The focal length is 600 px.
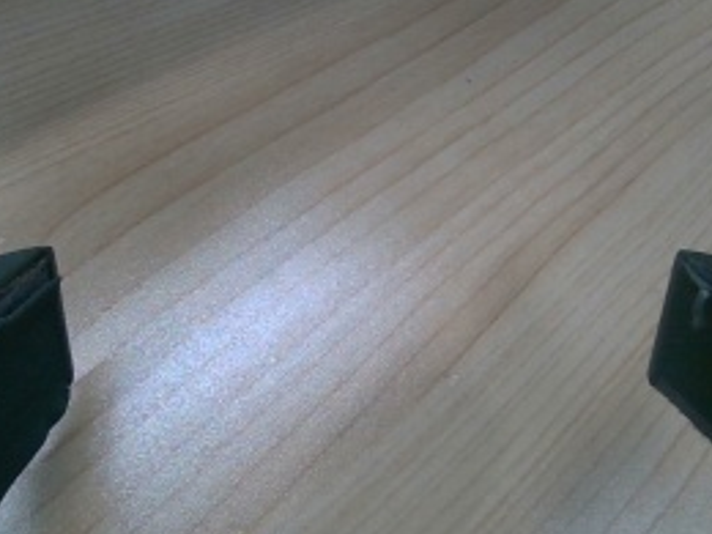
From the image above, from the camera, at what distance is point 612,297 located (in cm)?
14.0

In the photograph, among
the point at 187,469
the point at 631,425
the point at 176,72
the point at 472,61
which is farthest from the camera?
the point at 472,61

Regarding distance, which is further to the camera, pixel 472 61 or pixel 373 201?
pixel 472 61

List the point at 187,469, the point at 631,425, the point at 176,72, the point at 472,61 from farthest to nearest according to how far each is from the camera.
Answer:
1. the point at 472,61
2. the point at 176,72
3. the point at 631,425
4. the point at 187,469

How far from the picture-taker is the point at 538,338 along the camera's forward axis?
0.130 meters

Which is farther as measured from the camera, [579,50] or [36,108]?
[579,50]

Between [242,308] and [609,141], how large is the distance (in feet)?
0.363

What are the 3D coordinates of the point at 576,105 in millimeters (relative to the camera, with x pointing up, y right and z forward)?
(45, 61, 169)

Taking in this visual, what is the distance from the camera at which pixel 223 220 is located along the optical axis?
0.129 meters

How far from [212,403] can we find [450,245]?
0.210 ft

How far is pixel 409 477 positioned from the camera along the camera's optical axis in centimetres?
11.0

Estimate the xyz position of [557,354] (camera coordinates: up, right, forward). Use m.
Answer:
(-0.019, 0.043, 0.129)

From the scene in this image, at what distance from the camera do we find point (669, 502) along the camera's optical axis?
0.388ft

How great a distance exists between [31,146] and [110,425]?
6.7cm

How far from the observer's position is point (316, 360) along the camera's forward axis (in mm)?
118

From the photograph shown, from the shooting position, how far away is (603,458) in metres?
0.120

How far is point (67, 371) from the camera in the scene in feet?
0.324

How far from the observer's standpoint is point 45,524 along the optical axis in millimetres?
94

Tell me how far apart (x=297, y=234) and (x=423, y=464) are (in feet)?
0.179

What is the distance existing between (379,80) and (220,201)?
0.057 meters

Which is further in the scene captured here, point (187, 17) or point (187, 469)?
point (187, 17)

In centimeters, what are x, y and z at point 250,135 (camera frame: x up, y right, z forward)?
(3.1, -2.5, 14.2)

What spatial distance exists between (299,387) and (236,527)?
27 millimetres
